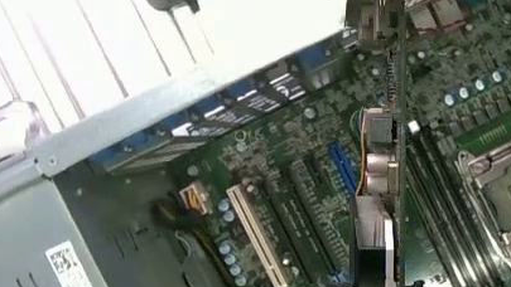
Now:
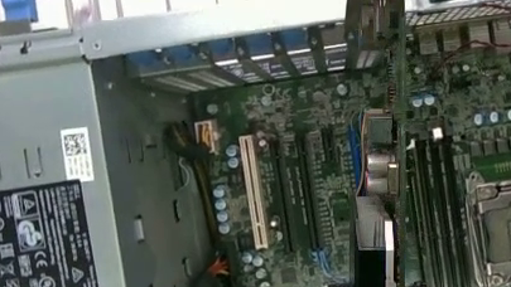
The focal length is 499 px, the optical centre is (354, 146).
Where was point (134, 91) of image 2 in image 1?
[107, 185]
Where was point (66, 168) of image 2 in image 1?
[62, 285]
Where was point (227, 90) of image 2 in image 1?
[200, 149]
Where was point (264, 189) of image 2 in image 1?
[267, 231]
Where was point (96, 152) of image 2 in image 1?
[86, 261]
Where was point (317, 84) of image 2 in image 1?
[285, 116]
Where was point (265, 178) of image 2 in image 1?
[264, 220]
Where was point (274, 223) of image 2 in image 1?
[286, 260]
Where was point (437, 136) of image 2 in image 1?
[414, 129]
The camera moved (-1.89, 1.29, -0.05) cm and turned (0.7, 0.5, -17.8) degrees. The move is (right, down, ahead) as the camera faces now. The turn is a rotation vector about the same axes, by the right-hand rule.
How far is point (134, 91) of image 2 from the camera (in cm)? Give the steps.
Match in image 1: (107, 185)
Lens distortion: small
Corrected for the turn = (107, 185) rotated by (-0.7, -0.5, 17.8) degrees = (101, 113)
Disparity in x = 101 - 134 = -33 px
Pixels from centre = 101 - 354 = -253 px
Depth = (focal length * move right - pixels from centre * move ahead) / disparity = (499 * (-1.89) - (-253) * (-0.05)) / (-33) = (-943.11 - 12.65) / (-33) = -955.76 / (-33) = 29.0 cm
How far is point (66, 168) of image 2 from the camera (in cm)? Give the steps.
Match in image 1: (62, 285)
Lens distortion: small
Corrected for the turn = (62, 285) rotated by (-0.7, -0.5, 17.8) degrees = (26, 195)
Disparity in x = 26 - 66 = -40 px
Pixels from centre = 26 - 354 = -328 px
Depth = (focal length * move right - pixels from centre * move ahead) / disparity = (499 * (-1.89) - (-328) * (-0.05)) / (-40) = (-943.11 - 16.4) / (-40) = -959.51 / (-40) = 24.0 cm
